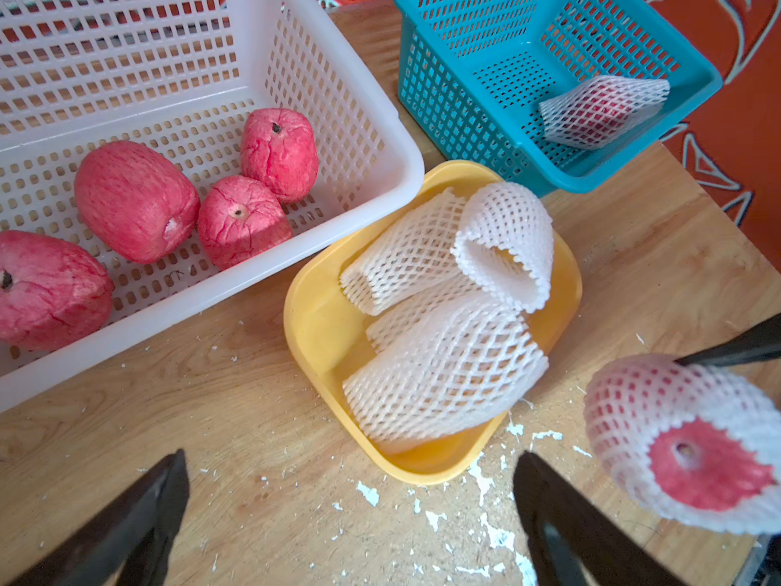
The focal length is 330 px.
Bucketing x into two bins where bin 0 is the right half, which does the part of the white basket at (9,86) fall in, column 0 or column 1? column 1
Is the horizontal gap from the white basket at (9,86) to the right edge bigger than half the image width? yes
